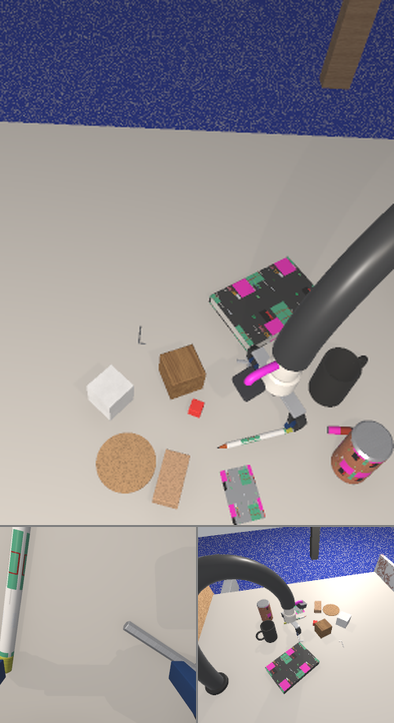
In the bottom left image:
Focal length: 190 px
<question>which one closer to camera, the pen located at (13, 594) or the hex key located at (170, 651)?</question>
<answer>The pen.</answer>
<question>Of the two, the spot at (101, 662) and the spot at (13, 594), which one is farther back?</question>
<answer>The spot at (101, 662).</answer>
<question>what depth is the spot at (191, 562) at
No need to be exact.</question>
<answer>129 mm.</answer>
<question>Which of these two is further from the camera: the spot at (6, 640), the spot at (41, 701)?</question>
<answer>The spot at (41, 701).</answer>
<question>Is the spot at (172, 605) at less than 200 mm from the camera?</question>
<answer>Yes.</answer>
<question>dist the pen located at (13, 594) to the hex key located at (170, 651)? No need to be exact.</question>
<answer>114 mm.</answer>
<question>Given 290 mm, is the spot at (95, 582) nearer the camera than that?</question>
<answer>Yes.</answer>
